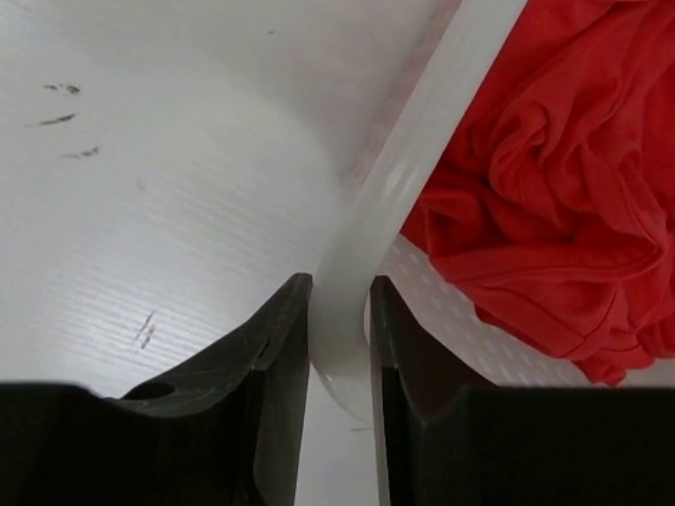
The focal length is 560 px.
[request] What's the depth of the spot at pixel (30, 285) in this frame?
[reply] Its depth is about 209 mm.
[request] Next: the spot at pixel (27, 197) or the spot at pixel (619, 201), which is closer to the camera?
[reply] The spot at pixel (619, 201) is closer to the camera.
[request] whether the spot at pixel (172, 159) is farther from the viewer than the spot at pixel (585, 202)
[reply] yes
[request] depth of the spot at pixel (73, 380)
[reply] Roughly 228 mm from the viewpoint.
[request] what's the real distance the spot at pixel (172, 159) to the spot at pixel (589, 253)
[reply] Around 149 mm.
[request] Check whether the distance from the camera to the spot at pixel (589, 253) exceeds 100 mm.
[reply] yes
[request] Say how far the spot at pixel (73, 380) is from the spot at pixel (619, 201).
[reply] Roughly 211 mm in a straight line.
